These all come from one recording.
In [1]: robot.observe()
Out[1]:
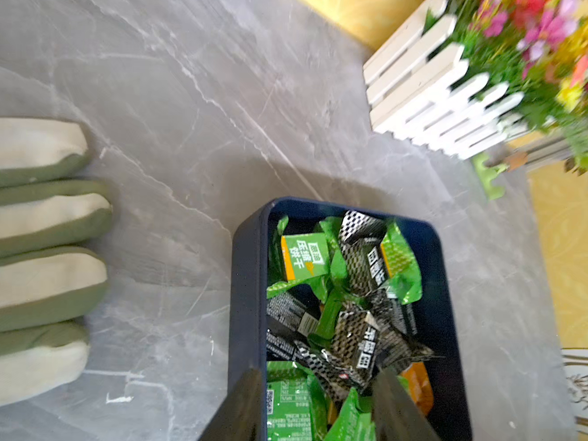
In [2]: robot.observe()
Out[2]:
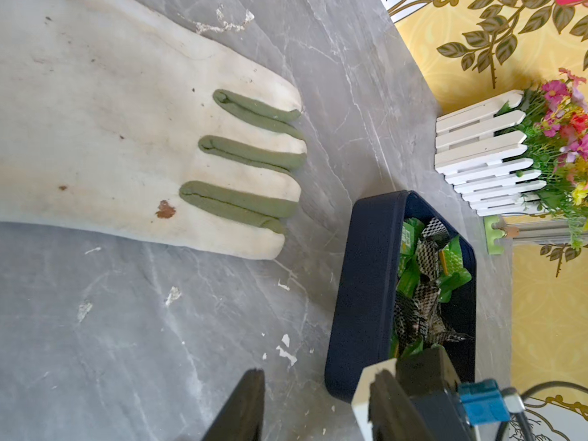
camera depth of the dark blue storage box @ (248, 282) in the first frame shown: 19.9 cm
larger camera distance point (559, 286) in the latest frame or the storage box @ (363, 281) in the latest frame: point (559, 286) in the latest frame
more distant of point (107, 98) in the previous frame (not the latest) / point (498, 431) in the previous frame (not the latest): point (498, 431) in the previous frame (not the latest)
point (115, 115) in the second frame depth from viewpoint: 17.0 cm
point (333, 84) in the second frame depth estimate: 31.3 cm
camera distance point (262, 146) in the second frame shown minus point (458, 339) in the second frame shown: -9.3 cm
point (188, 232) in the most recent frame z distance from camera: 19.0 cm
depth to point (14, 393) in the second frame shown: 14.2 cm
